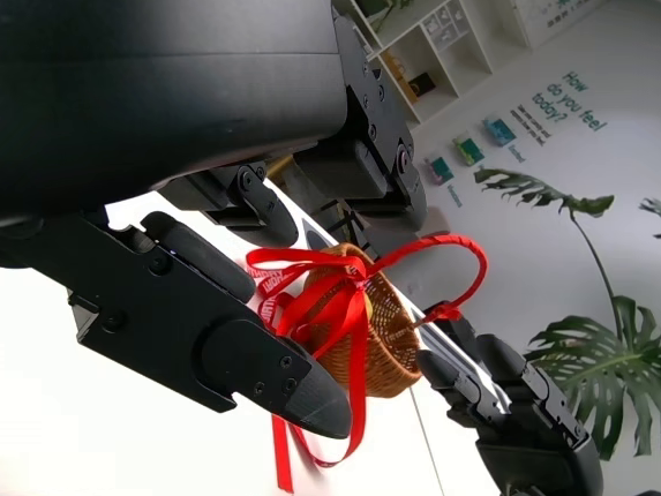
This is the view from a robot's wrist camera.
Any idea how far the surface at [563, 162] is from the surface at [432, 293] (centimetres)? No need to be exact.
About 129 centimetres, straight-line.

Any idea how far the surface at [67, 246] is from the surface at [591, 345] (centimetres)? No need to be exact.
About 171 centimetres, straight-line.

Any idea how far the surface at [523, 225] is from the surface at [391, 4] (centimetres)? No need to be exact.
About 211 centimetres, straight-line.

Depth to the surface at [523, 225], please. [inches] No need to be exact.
Estimated at 121 inches.

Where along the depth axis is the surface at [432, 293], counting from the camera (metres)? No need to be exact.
3.23 metres.

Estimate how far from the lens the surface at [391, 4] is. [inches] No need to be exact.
I'd estimate 146 inches.

